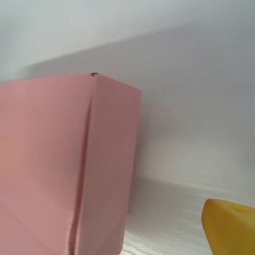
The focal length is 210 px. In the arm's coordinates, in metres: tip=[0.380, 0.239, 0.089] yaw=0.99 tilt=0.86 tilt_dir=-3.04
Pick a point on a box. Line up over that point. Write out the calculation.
Box: at (46, 163)
Going straight down, the gripper lands at: (154, 194)
Error right in the image ≈ -0.035 m
Error up in the image ≈ 0.021 m
Image right, in the arm's axes = (cos(yaw), sin(yaw)) = (cos(0.99), sin(0.99)) = (0.549, 0.836)
Image up, in the arm's axes = (-sin(yaw), cos(yaw)) = (-0.836, 0.549)
Move = error right · image right + error up · image up = -0.035 · (0.549, 0.836) + 0.021 · (-0.836, 0.549) = (-0.037, -0.018) m
New position = tip + move = (0.380, 0.239) + (-0.037, -0.018) = (0.343, 0.221) m
Length of the move = √((-0.037)² + (-0.018)²) = 0.041 m
Lined up to begin with (within 0.02 m)? 0.041 ≥ 0.02, so no
